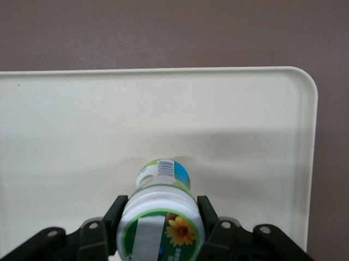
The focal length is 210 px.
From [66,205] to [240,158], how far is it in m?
0.215

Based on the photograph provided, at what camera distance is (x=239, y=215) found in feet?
0.839

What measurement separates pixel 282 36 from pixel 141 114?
0.586 ft

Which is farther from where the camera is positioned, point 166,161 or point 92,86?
point 92,86

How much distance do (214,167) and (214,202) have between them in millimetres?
44

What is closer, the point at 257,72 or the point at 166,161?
the point at 166,161

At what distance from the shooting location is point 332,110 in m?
0.240

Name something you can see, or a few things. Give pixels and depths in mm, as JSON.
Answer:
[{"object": "tray", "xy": [71, 125], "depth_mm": 239}, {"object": "green gum", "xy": [161, 217], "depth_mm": 123}]

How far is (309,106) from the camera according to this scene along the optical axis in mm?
235

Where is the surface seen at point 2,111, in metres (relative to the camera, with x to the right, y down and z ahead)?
(-0.199, -0.022, 0.237)

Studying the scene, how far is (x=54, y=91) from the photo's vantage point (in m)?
0.234

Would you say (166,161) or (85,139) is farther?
(85,139)

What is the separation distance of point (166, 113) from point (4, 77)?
0.184 meters

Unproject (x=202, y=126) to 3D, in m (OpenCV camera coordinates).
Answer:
(0.029, -0.005, 0.241)

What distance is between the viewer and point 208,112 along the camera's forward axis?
23.8 cm

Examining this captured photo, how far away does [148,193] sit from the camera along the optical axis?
131mm

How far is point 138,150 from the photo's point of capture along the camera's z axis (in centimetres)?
24.4

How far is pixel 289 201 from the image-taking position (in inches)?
9.96
